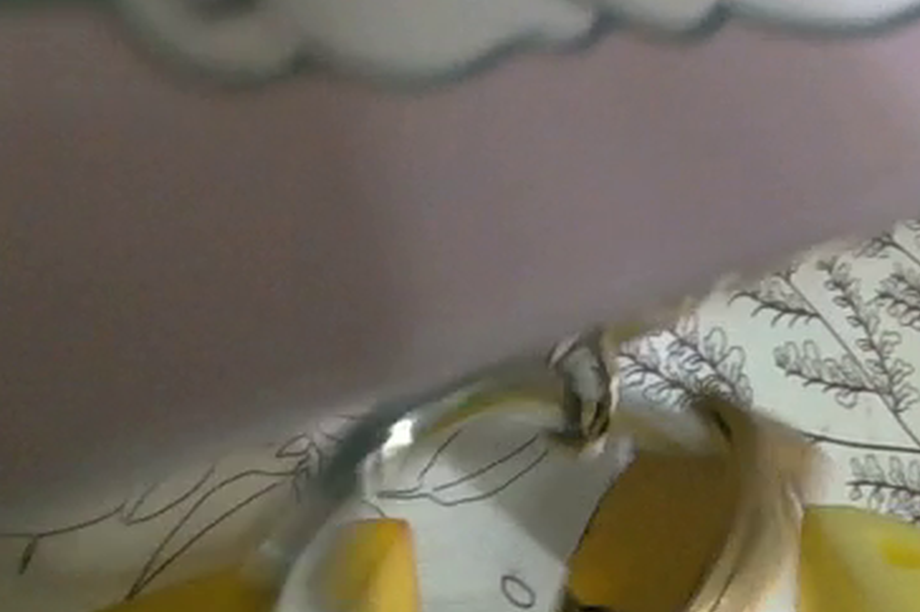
[INFO] side offset the brass padlock @ 701,567: 1.0 cm right
